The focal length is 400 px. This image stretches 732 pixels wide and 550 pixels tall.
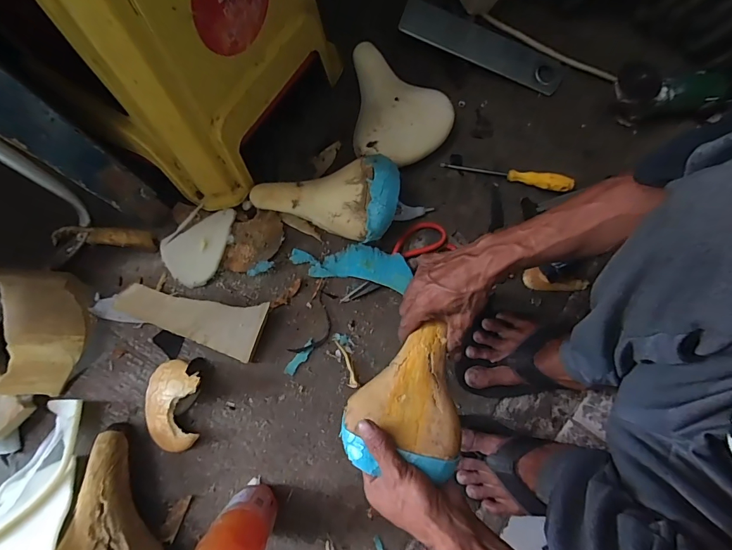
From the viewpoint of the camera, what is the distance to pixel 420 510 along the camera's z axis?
1.260 ft

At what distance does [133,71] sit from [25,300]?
1.178 feet

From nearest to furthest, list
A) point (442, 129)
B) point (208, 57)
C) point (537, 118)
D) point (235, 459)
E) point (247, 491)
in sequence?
1. point (208, 57)
2. point (247, 491)
3. point (235, 459)
4. point (442, 129)
5. point (537, 118)

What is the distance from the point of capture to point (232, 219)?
646mm

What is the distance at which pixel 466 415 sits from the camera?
2.001 ft

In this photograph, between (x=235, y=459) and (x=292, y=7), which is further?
(x=235, y=459)

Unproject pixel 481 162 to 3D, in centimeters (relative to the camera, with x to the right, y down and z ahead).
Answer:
(20.3, -19.7, 69.9)

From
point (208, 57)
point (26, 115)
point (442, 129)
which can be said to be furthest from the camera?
point (442, 129)

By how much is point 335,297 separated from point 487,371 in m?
0.26

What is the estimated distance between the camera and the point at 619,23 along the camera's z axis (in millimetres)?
740

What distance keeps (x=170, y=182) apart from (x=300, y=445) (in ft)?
1.46

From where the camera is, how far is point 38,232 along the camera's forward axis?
0.77 meters

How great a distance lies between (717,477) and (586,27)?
2.565 ft

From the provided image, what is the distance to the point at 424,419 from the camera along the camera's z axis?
0.45 meters

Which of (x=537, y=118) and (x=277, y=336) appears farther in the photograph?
(x=537, y=118)

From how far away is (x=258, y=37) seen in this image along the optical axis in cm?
50.9

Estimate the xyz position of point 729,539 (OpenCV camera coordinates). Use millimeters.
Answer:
(248, 181, 272)

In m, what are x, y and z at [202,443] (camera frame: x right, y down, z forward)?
(-0.241, 0.248, 0.586)

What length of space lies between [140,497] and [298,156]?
0.57 meters

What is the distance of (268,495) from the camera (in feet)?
1.77

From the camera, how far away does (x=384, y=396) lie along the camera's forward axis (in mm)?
464

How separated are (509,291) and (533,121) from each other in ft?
1.04

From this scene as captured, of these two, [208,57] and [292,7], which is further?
[292,7]
